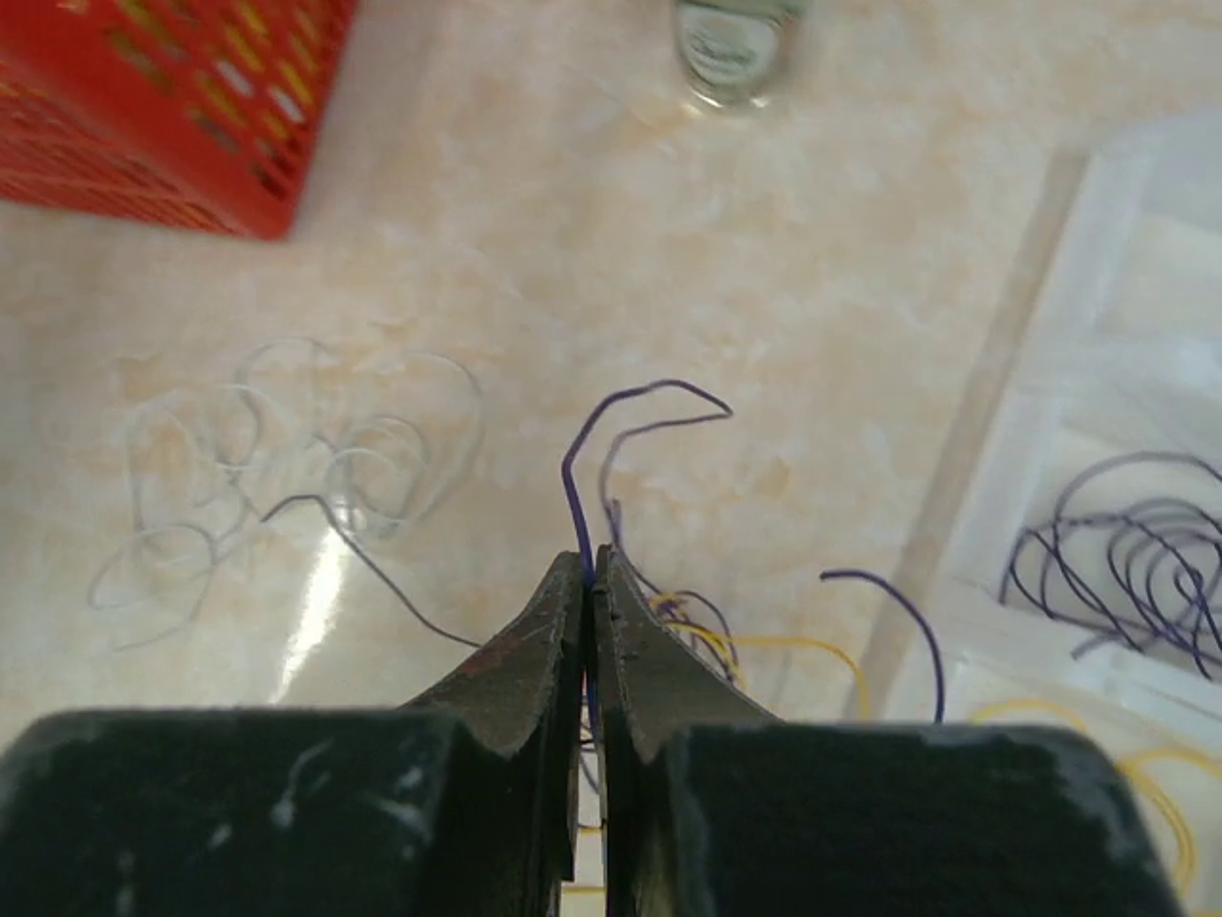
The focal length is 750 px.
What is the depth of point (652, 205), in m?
0.40
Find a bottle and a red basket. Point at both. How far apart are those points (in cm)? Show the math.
Bottle: pixel (736, 42), depth ≈ 34.5 cm
Red basket: pixel (172, 113), depth ≈ 30.5 cm
Gap across the image ≈ 24.4 cm
Depth gap = 34.5 - 30.5 = 4.0 cm
Straight-line distance = √(gap across the image² + depth gap²) = √(24.4² + 4.0²) = 24.7 cm
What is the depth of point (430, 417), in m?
0.39
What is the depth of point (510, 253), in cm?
40.4
